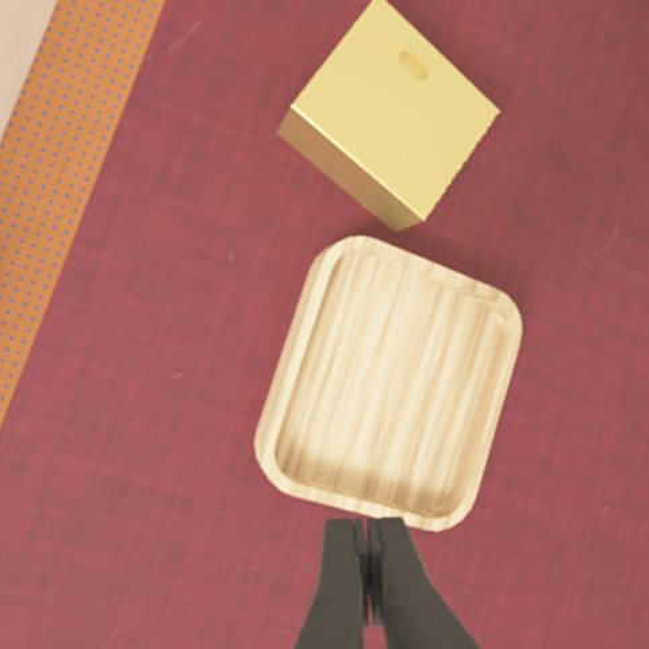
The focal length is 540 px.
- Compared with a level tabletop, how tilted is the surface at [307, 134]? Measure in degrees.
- 90°
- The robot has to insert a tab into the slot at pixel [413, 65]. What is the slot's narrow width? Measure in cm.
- 0.8 cm
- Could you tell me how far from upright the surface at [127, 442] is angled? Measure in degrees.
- 90°
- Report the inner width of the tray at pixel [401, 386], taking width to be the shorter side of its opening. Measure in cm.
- 10.7 cm
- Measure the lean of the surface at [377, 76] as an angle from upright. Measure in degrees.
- 90°
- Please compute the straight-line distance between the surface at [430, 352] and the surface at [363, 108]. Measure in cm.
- 12.8 cm
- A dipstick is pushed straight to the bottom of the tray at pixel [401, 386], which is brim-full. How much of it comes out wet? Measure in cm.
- 1.4 cm
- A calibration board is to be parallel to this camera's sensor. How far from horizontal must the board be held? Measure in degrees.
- 16°
